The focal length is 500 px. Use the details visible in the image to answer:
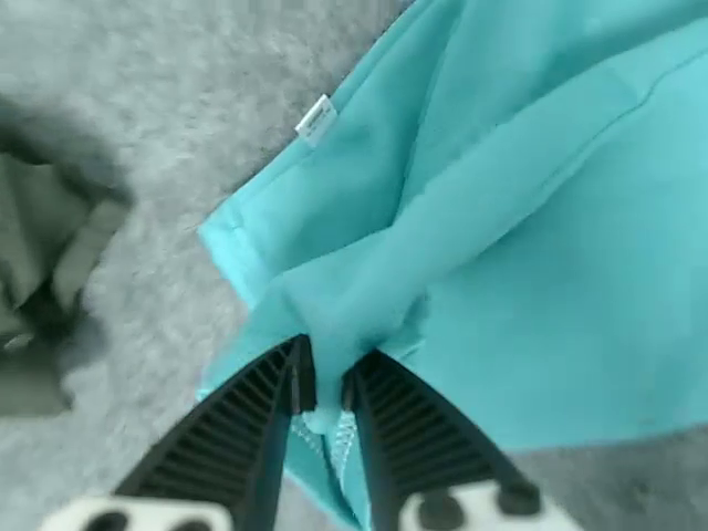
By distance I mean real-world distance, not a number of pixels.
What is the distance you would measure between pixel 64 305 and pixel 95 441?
0.058m

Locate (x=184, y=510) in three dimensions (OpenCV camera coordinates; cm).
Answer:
(-2.4, 3.6, 7.3)

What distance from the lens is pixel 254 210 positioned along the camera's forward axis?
6.80 inches

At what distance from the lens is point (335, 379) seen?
132mm

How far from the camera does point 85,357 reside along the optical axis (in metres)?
0.196

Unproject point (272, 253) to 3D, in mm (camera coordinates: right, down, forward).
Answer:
(-27, -4, 169)

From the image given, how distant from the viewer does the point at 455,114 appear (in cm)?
15.7

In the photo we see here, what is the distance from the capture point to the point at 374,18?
16.8cm

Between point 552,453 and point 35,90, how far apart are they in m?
0.228

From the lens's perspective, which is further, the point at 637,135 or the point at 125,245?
the point at 125,245

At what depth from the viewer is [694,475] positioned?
0.178 metres

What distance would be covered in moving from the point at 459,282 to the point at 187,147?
10.8cm

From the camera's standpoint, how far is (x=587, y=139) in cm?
15.0

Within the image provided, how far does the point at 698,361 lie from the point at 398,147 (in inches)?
4.71

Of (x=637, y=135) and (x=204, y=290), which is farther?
(x=204, y=290)

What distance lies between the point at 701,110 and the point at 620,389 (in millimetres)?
91

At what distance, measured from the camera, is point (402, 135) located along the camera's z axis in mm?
162

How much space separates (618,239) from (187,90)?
15.4 cm

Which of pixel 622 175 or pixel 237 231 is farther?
pixel 237 231

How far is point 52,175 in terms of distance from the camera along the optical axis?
0.160 meters

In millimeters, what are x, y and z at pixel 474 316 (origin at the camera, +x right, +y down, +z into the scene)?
(41, 17, 168)
